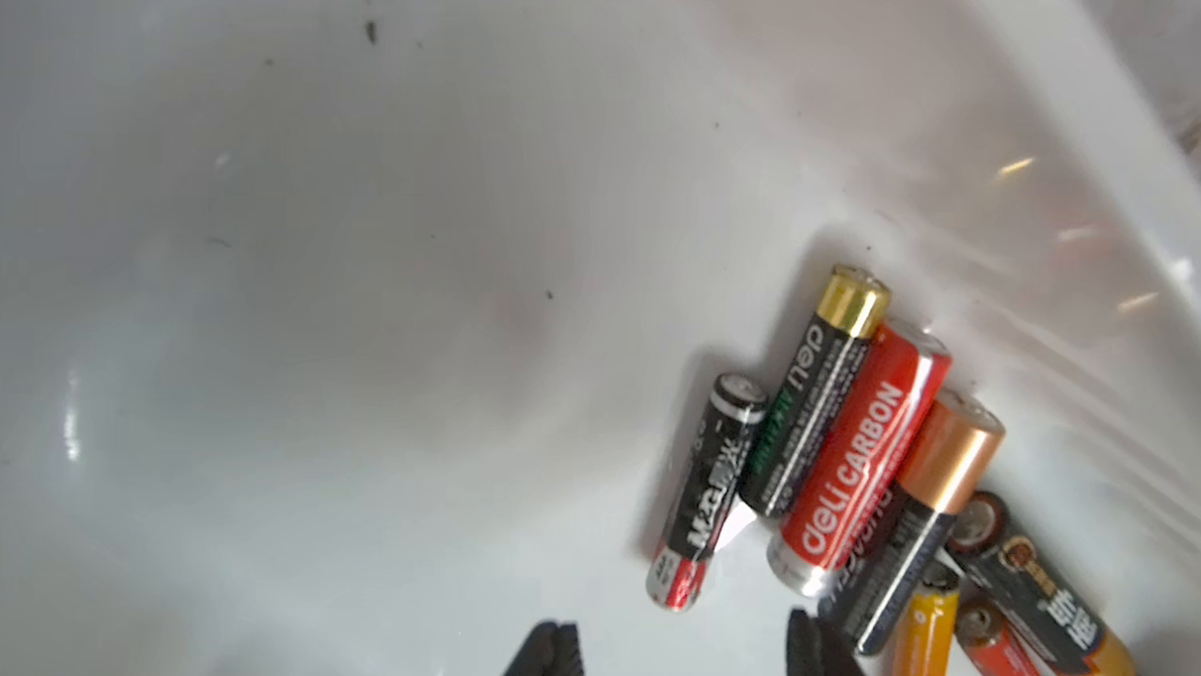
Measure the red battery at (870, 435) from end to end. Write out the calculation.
True span ≈ 5.1 cm
Edges: (793, 588), (923, 332)
Span in the image = √((923 − 793)² + (588 − 332)²) = 287 px
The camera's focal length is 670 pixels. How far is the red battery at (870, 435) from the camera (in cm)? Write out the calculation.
Distance from the camera = focal length × true span / span in the image = 670 × 5.1 / 287 = 11.9 cm
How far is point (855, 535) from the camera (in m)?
0.121
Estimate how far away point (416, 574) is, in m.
0.127
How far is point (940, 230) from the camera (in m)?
0.117
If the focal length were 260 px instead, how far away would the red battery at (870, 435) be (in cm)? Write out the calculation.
Distance from the camera = focal length × true span / span in the image = 260 × 5.1 / 287 = 4.6 cm
